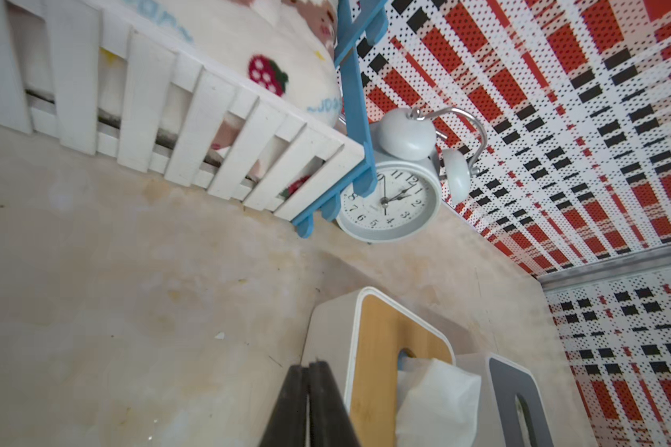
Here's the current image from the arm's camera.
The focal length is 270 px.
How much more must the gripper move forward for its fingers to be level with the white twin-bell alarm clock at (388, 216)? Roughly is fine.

8in more.

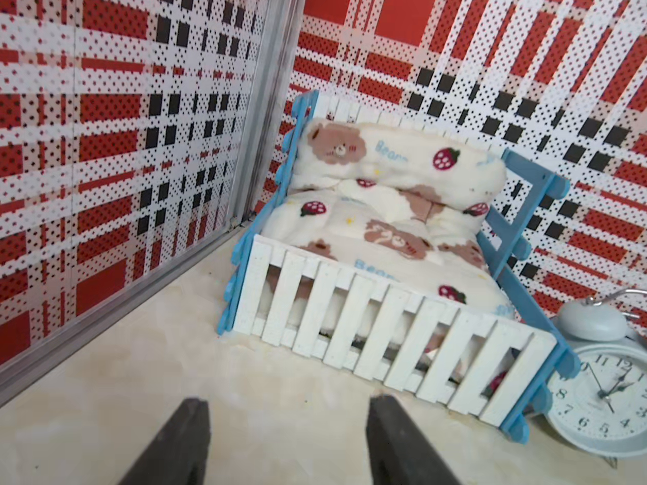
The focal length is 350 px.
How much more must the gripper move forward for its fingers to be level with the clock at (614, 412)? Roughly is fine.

6in more.

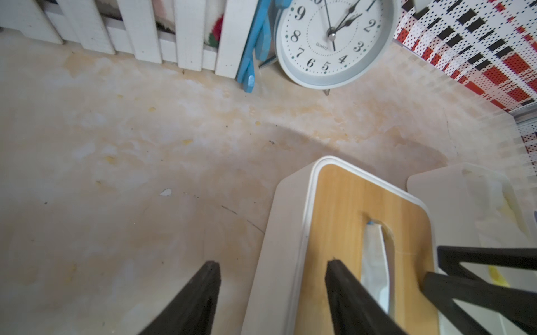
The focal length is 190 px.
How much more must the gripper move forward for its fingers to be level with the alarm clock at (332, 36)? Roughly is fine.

5in more.

